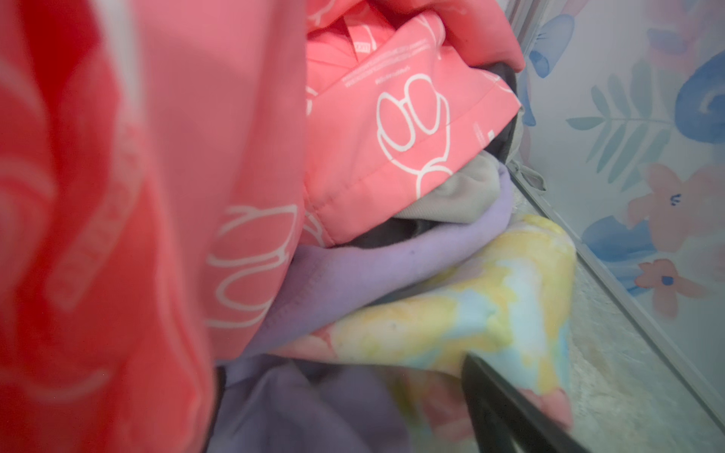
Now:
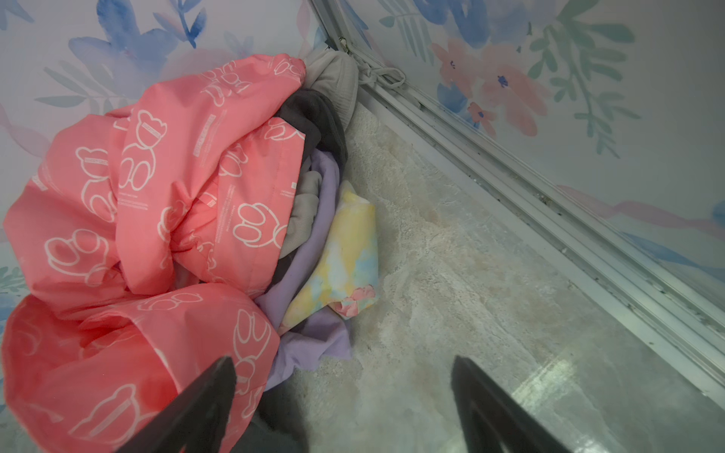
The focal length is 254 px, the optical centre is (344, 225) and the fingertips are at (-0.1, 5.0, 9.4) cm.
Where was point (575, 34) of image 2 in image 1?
out of view
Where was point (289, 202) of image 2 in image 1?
[474, 147]
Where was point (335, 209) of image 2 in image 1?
[510, 224]
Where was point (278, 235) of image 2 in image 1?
[430, 175]
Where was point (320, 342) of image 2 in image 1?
[354, 437]
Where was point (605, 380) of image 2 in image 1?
out of view
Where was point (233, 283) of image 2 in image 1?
[307, 178]
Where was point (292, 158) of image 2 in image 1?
[502, 108]
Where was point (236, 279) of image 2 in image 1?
[315, 176]
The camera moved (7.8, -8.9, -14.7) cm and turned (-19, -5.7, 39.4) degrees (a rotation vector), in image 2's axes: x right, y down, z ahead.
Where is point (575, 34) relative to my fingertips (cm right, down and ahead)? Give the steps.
Same point in image 1: out of view, so can't triangulate
Depth: about 16.6 cm
Right of the camera: about 15.2 cm
Down from the camera: about -11.7 cm
Offset = (right, down, depth) - fingertips = (15.2, -11.7, 16.6) - (-0.1, 5.0, 9.4) = (15.3, -16.7, 7.2) cm
Would closing now pinch that exact spot? no
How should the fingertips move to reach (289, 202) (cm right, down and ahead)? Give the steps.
Same point in image 1: (474, 147)
Lens distortion: small
With the camera's turn undone = (474, 147) rotated by (19, 5.7, -39.4) degrees = (404, -64)
Disparity in y = -64 - 202 = -266 px
Pixels from centre = -64 - 225 = -289 px
Depth = (focal length * move down - pixels from centre * move ahead) / disparity = (254 * (-8.9) - (-289) * (-14.7)) / (-266) = (-2260.6 - 4248.3) / (-266) = -6508.9 / (-266) = 24.5 cm
Right of the camera = (x - centre x) * depth / focal length = (289 - 344) * 24.5 / 254 = -5.3 cm
Down from the camera = (y - centre y) * depth / focal length = (202 - 225) * 24.5 / 254 = -2.2 cm
Offset = (right, down, depth) - fingertips = (-5.3, -2.2, 24.5) - (-0.1, 5.0, 9.4) = (-5.2, -7.2, 15.1) cm
Would closing now pinch that exact spot? no
